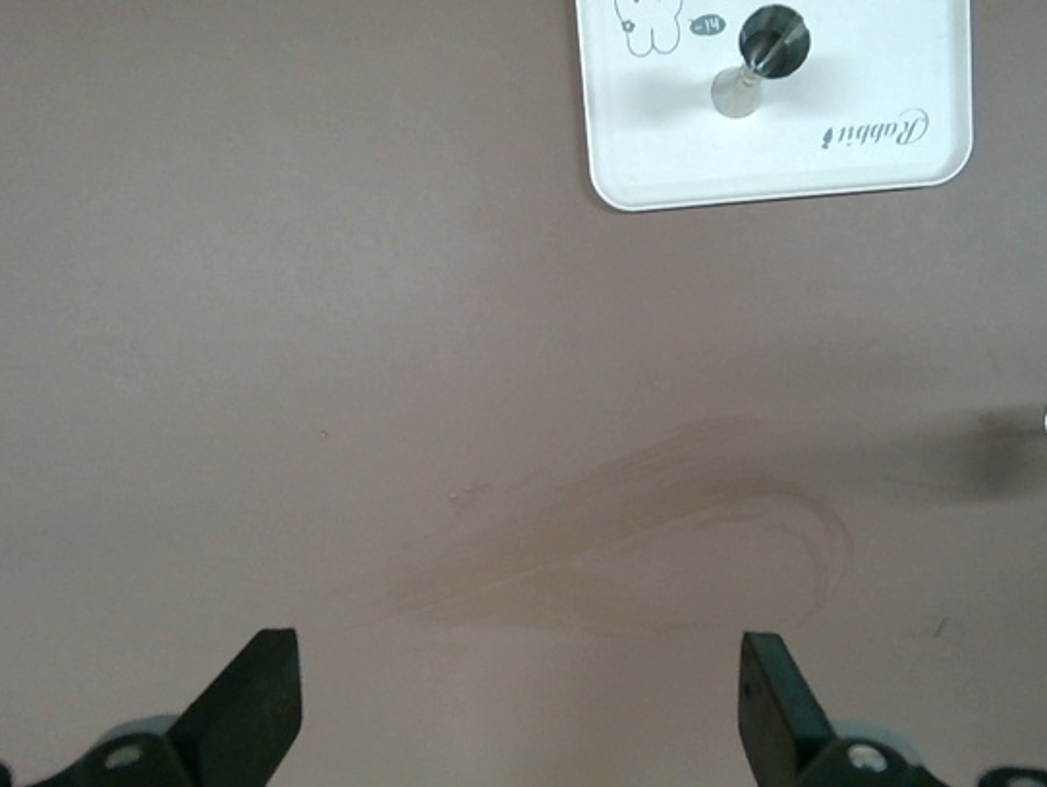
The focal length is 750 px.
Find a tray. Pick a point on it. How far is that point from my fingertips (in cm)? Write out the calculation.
Where the fingertips would meet: pixel (519, 678), depth ≈ 16.4 cm
Tray: pixel (870, 0), depth ≈ 59.1 cm
Forward = object depth − fingertip depth = 59.1 − 16.4 = 42.7 cm
Right of the fingertips ≈ 25.2 cm
Down from the fingertips ≈ -37.6 cm
Distance = √(forward² + right² + down²) = √(42.7² + 25.2² + (-37.6)²) = 62.2 cm
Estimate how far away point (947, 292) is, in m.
0.624
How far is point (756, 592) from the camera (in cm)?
65.8
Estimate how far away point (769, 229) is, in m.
0.616
